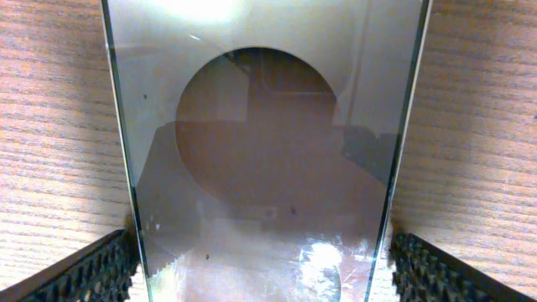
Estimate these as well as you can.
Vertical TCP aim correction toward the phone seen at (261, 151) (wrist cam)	up
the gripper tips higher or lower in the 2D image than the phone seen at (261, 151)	lower
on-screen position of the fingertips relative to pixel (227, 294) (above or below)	above
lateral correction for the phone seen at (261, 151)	0.2 cm to the left
